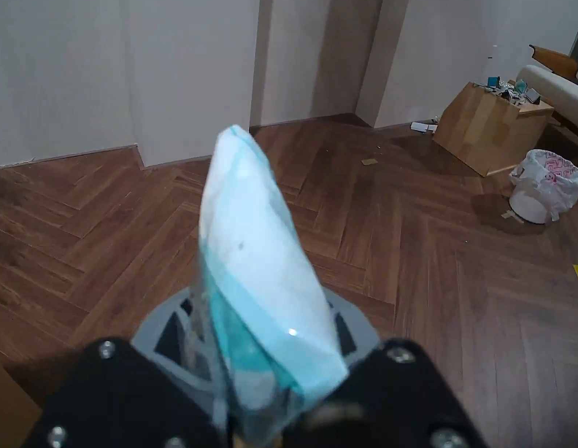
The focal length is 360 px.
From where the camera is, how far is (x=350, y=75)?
6.330 ft

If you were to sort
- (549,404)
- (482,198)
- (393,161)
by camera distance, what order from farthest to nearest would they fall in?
(393,161)
(482,198)
(549,404)

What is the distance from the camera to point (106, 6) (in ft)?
3.75

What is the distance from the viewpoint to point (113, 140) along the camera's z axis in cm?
151.6

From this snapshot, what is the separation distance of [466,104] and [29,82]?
2007mm

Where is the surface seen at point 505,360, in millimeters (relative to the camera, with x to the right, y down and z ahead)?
(647, 416, 1040)

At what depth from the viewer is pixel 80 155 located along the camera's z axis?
57.82 inches

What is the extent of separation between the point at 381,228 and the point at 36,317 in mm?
1192

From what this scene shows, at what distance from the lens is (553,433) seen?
34.54 inches

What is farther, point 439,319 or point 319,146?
point 319,146

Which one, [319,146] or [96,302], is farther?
[319,146]

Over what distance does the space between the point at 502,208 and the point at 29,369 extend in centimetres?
186.3

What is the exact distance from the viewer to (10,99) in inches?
46.62

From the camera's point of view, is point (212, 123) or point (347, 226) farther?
point (212, 123)

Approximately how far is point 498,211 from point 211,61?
140.6 centimetres

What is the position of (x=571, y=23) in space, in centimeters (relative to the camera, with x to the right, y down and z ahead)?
(264.2, -177.1, 274.5)

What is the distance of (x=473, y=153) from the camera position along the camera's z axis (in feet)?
5.93

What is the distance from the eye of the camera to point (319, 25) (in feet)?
5.34

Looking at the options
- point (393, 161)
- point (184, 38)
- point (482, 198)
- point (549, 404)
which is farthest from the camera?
point (393, 161)

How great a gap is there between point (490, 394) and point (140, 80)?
1.52 m

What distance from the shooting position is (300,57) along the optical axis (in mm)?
1701

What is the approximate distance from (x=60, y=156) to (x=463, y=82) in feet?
7.70

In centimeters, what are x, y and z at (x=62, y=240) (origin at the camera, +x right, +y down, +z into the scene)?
(-76.0, 6.7, 112.1)
